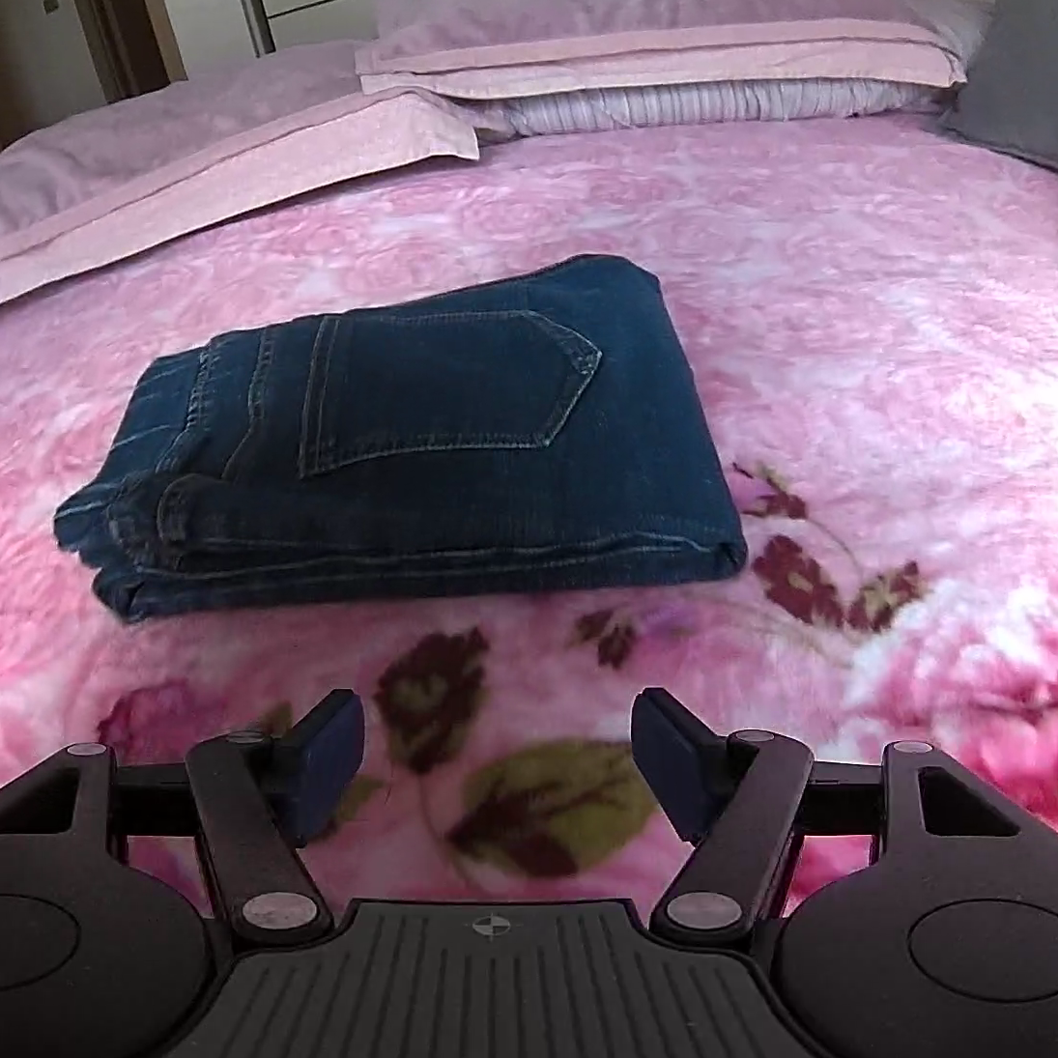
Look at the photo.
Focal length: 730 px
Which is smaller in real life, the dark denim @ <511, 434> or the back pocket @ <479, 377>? back pocket
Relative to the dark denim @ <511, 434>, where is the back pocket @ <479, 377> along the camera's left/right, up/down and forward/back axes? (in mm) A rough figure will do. left 15, up 32 and forward 24
